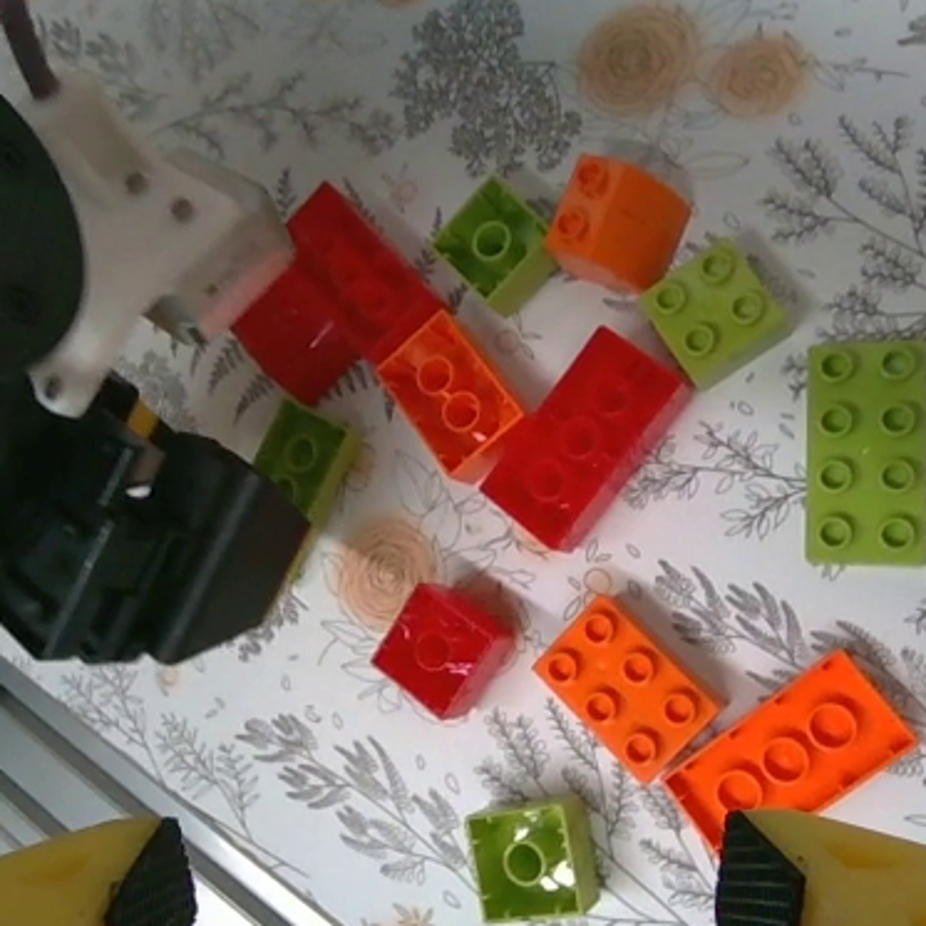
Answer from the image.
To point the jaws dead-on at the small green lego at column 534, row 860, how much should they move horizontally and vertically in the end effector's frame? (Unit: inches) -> 1.0 in to the right, 5.8 in down
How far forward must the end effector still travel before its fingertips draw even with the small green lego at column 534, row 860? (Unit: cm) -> 14.2 cm
